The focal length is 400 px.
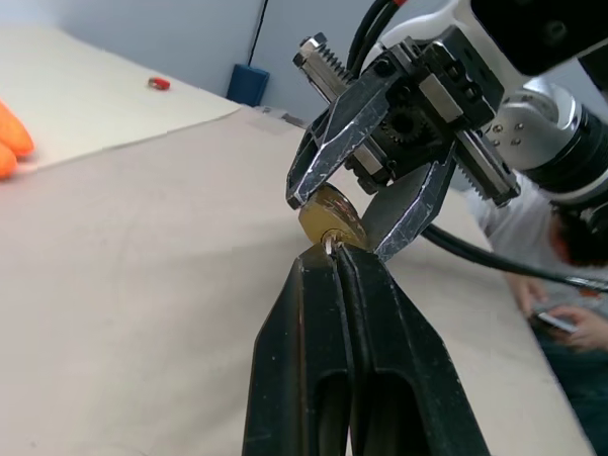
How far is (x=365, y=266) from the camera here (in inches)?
3.07

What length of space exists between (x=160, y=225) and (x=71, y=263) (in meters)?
0.07

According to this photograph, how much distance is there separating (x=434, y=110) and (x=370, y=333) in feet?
0.36

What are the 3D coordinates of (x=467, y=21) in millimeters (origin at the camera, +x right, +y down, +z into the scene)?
(59, -75, 144)

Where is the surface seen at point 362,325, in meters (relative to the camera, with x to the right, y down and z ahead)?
(0.010, 0.016, 0.065)

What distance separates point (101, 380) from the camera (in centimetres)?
15.2

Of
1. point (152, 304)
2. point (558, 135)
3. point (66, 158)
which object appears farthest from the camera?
point (66, 158)

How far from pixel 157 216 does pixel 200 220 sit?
30 mm

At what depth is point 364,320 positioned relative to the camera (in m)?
0.07

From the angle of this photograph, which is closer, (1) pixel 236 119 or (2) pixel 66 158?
(2) pixel 66 158

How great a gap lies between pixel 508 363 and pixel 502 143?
0.14m

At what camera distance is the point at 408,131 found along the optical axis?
0.501 ft

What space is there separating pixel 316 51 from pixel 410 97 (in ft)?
0.13

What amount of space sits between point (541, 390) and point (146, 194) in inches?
11.44

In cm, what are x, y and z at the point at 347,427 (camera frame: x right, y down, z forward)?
(0.7, 3.1, 6.1)

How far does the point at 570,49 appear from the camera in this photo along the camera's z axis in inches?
5.28

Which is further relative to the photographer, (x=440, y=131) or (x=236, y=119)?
(x=236, y=119)

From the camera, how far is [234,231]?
284 millimetres

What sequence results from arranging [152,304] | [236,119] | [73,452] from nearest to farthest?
1. [73,452]
2. [152,304]
3. [236,119]

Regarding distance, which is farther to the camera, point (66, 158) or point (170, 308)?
point (66, 158)

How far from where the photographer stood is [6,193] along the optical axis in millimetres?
238

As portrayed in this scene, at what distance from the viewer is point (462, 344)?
25.0 cm

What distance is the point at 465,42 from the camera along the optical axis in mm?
142
